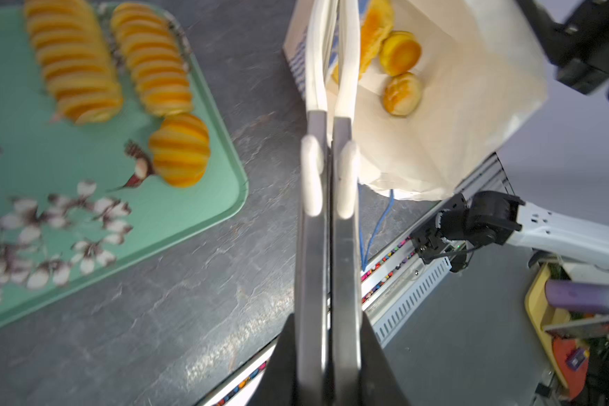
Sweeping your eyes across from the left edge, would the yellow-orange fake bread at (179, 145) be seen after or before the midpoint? Before.
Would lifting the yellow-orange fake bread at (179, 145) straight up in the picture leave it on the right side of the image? No.
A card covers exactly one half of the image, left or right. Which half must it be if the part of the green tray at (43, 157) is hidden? Left.
